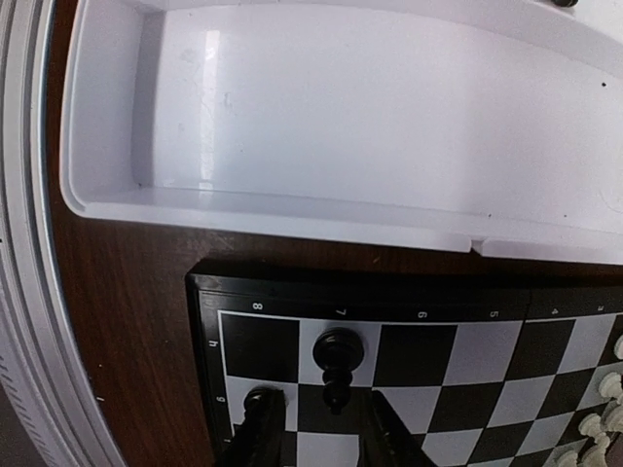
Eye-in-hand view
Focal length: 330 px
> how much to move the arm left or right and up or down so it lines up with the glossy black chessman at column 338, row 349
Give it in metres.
Right: 0.006 m and up: 0.000 m
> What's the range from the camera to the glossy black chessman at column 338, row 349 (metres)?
Roughly 0.117 m
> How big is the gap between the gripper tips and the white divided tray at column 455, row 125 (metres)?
Roughly 0.110 m
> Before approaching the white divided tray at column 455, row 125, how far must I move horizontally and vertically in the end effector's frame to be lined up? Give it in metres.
Right: 0.051 m and up: 0.078 m
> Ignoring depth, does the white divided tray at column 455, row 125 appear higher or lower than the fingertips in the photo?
Higher
